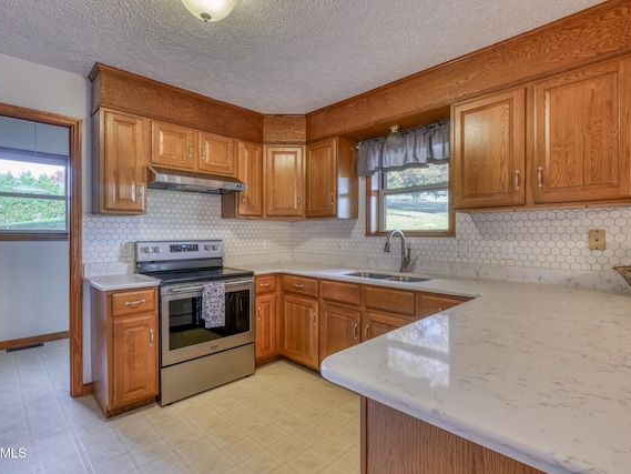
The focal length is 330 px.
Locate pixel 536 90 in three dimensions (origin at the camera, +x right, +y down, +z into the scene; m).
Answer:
(1.29, -0.85, 1.92)

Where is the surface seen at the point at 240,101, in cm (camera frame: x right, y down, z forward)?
(-68, -123, 305)

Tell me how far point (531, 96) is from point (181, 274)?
9.06 feet

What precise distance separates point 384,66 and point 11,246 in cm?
417

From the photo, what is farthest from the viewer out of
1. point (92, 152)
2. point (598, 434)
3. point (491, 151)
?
point (92, 152)

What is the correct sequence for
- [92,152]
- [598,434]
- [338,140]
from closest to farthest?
[598,434] < [92,152] < [338,140]

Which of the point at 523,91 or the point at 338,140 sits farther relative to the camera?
the point at 338,140

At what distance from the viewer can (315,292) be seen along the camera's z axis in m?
2.89

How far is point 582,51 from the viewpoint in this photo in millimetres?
1764

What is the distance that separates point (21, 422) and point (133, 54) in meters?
2.52

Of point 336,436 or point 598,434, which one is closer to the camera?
point 598,434

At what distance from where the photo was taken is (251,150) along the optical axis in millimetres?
3316

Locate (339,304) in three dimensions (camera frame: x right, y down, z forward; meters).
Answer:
(0.20, 0.55, 2.72)

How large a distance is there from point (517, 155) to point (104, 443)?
117 inches

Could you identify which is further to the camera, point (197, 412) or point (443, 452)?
point (197, 412)

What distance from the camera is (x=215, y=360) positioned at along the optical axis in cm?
267

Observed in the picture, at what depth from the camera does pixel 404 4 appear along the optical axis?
1731mm

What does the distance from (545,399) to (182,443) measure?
6.63 ft

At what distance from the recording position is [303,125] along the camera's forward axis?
11.1 ft

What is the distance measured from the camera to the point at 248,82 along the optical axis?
2.65 m

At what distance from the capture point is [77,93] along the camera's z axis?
259 cm

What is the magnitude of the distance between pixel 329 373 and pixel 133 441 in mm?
1842

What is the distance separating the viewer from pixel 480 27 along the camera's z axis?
190 cm
